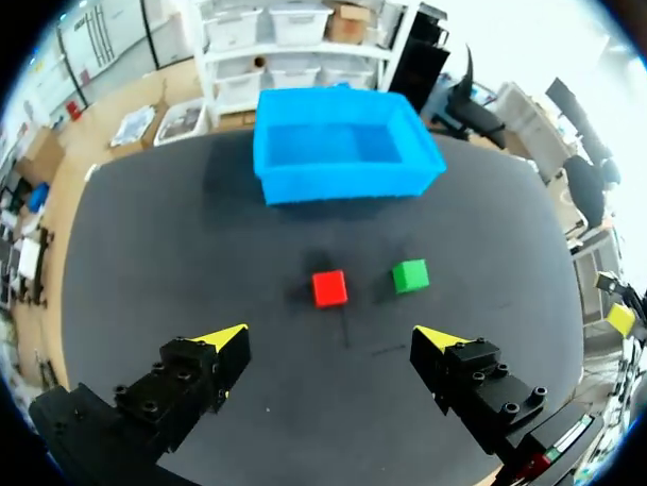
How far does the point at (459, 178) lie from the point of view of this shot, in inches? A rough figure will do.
13 inches
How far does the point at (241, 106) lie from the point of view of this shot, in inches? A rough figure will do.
47 inches
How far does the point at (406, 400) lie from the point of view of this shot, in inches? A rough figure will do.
8 inches
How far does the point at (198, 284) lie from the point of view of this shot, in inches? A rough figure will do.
9 inches
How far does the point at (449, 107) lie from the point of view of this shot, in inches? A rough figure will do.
40 inches
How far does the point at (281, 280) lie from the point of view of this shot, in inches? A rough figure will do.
10 inches
